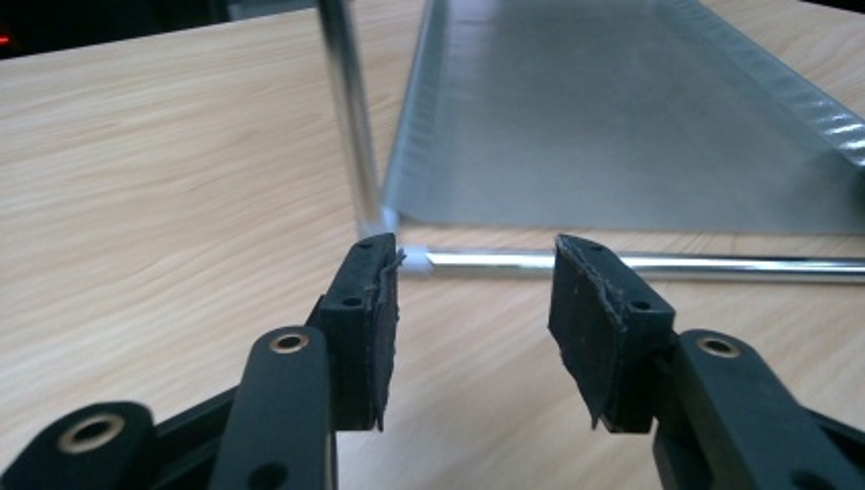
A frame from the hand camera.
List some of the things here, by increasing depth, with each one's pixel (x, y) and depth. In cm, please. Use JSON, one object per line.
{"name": "silver metal rod", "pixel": [419, 260], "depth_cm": 19.0}
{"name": "gray plastic tray", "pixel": [525, 113], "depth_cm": 28.8}

